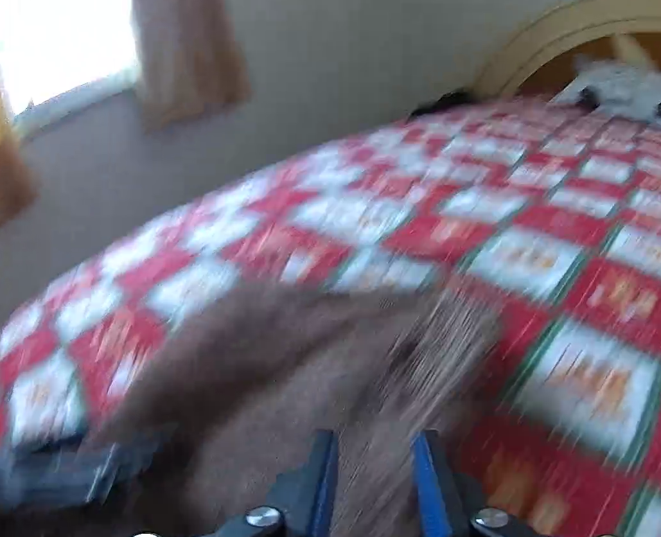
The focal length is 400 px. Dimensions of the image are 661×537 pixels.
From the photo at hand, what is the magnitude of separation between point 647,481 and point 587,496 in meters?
0.036

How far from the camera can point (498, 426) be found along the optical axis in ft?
0.570

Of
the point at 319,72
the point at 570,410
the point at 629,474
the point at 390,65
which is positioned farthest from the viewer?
the point at 390,65

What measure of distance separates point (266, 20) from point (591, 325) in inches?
62.70

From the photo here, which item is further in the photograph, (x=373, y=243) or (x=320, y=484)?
(x=373, y=243)

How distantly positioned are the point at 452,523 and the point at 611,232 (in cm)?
36.1

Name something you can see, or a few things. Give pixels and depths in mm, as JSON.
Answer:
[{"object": "garment", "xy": [254, 372], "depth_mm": 210}]

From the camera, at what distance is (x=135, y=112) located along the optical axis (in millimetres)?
1175

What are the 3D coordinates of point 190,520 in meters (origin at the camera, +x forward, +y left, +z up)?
(0.142, 0.066, -0.108)

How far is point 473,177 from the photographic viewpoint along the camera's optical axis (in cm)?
49.4

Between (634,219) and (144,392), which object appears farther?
(634,219)

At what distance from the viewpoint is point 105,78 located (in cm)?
109.2

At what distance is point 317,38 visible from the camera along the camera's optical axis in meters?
1.505

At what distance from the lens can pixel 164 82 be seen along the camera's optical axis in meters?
1.123

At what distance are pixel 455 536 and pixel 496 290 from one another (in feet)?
0.750

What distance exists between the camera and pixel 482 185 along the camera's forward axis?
0.460m

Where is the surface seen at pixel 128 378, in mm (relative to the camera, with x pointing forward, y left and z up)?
(265, 156, -76)

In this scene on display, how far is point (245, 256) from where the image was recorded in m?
0.402
